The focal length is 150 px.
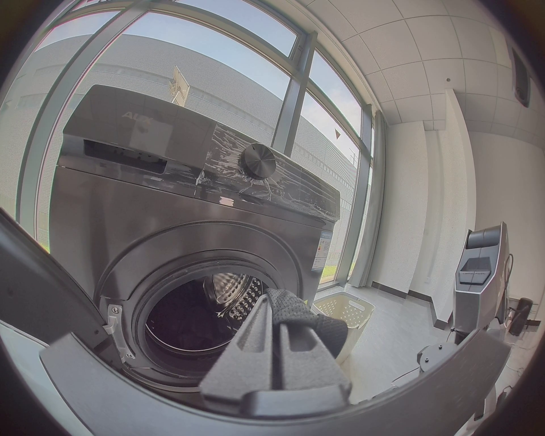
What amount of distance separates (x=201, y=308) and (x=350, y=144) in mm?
2191

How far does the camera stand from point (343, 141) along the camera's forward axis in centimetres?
157.6

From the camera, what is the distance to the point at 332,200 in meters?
0.381

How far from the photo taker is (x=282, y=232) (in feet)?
0.949

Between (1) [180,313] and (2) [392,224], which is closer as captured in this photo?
(1) [180,313]

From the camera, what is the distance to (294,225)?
30.4 cm

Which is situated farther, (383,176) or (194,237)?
(383,176)

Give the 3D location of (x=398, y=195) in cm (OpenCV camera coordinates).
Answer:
(190.8, -32.9, 178.7)

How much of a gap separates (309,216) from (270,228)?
105mm

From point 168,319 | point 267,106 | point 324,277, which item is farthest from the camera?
point 324,277

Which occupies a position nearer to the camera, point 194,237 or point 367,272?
point 194,237

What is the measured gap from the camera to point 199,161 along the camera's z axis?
0.173 m

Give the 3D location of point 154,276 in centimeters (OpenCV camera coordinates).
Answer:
(-16.9, 8.5, 16.7)

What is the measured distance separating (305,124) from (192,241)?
1339 millimetres

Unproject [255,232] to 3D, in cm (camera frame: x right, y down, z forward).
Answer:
(-3.0, 2.6, 25.3)

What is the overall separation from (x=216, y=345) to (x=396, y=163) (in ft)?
9.502

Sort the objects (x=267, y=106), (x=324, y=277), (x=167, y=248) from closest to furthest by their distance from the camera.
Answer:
(x=167, y=248)
(x=267, y=106)
(x=324, y=277)

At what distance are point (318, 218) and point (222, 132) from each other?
0.892 feet

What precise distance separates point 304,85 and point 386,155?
1922mm

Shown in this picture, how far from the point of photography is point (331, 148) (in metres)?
1.425

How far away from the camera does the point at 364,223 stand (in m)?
1.881

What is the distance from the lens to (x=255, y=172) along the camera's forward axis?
0.218 m

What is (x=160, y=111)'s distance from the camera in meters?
0.137
